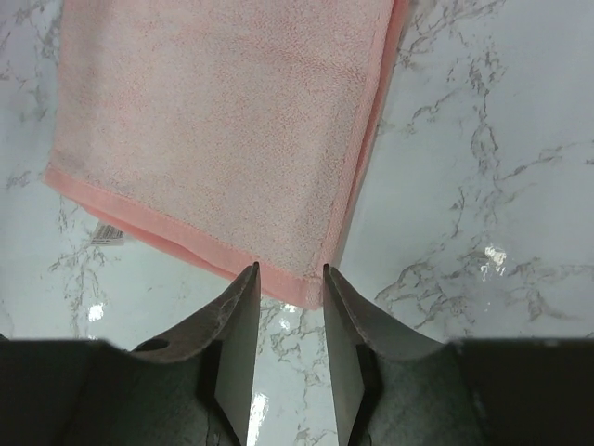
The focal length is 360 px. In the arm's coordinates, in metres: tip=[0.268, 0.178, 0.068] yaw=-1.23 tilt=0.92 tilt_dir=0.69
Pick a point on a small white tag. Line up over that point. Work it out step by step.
Small white tag: pixel (106, 236)
Going straight down, the gripper lands at: (334, 259)
Error right in the picture ≈ -0.185 m
Error up in the picture ≈ 0.009 m
Picture right, in the arm's axes = (cos(yaw), sin(yaw)) = (cos(-1.23), sin(-1.23)) = (0.334, -0.942)
Picture up, in the arm's axes = (-sin(yaw), cos(yaw)) = (0.942, 0.334)
Move = error right · picture right + error up · picture up = -0.185 · (0.334, -0.942) + 0.009 · (0.942, 0.334) = (-0.053, 0.177) m
Goal = tip + move = (0.268, 0.178) + (-0.053, 0.177) = (0.215, 0.355) m
Distance to move = √((-0.053)² + 0.177²) = 0.185 m
Lined up before the move (within 0.02 m)? 0.185 ≥ 0.02, so no
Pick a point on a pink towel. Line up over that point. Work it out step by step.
Pink towel: pixel (217, 120)
Going straight down, the gripper lands at: (334, 259)
Error right in the picture ≈ -0.076 m
Error up in the picture ≈ 0.084 m
Picture right, in the arm's axes = (cos(yaw), sin(yaw)) = (cos(-1.23), sin(-1.23)) = (0.334, -0.942)
Picture up, in the arm's axes = (-sin(yaw), cos(yaw)) = (0.942, 0.334)
Move = error right · picture right + error up · picture up = -0.076 · (0.334, -0.942) + 0.084 · (0.942, 0.334) = (0.054, 0.100) m
Goal = tip + move = (0.268, 0.178) + (0.054, 0.100) = (0.322, 0.278) m
Distance to move = √(0.054² + 0.100²) = 0.114 m
Lined up before the move (within 0.02 m)? 0.114 ≥ 0.02, so no
